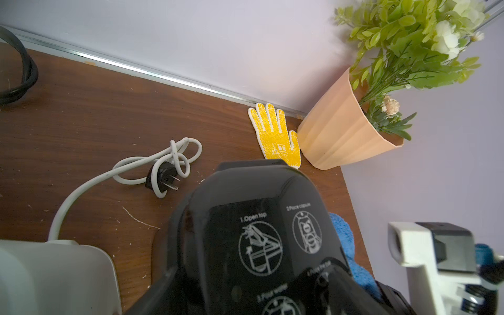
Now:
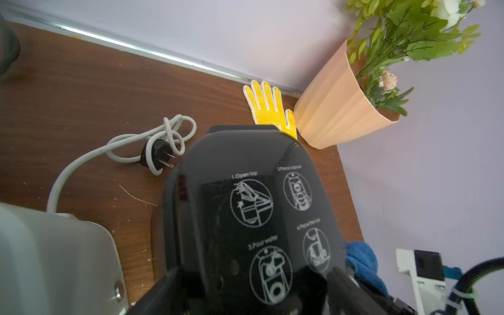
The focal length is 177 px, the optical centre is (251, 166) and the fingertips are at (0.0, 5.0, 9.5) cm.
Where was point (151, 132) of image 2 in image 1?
[158, 155]
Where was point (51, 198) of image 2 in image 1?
[54, 224]
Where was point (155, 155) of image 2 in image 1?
[160, 178]
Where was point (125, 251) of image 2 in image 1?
[125, 277]
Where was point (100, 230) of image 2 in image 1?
[100, 256]
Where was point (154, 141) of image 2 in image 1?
[160, 164]
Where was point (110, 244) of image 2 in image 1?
[109, 271]
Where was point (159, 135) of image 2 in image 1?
[166, 158]
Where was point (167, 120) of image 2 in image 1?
[174, 143]
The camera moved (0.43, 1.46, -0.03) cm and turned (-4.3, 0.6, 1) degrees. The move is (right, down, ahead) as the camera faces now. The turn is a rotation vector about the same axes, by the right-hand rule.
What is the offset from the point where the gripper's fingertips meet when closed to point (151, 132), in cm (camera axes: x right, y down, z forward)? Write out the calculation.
Match in image 1: (158, 155)
Lens distortion: small, but non-square pixels can throw off triangulation
Depth by eye ≈ 26.2 cm
Right of the camera ≈ -15.0 cm
Down from the camera ≈ -4.8 cm
From the fingertips = (right, down, depth) - fingertips = (-15.0, -4.8, 26.2) - (0.0, 5.0, 9.5) = (-15.0, -9.8, 16.7) cm
Between the fingers? no
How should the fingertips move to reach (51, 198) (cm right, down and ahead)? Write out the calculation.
Match in image 1: (54, 224)
Lens distortion: small, but non-square pixels can throw off triangulation
Depth by eye ≈ 21.0 cm
Right of the camera ≈ -24.0 cm
Down from the camera ≈ 3.5 cm
From the fingertips = (right, down, depth) - fingertips = (-24.0, 3.5, 21.0) - (0.0, 5.0, 9.5) = (-24.0, -1.5, 11.5) cm
Between the fingers? no
